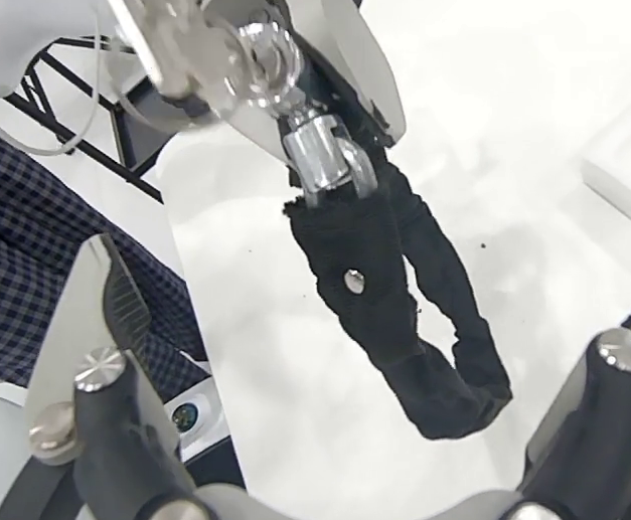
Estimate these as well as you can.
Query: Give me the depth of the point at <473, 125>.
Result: 47.9 centimetres
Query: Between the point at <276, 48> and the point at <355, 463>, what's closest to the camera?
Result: the point at <276, 48>
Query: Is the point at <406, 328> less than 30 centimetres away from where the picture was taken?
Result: yes
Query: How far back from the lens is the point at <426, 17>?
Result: 58.9 centimetres
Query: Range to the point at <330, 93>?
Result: 12.9 centimetres
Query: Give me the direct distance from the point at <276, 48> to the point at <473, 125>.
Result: 41.3 centimetres
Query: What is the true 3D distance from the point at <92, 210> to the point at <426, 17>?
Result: 62.5 centimetres
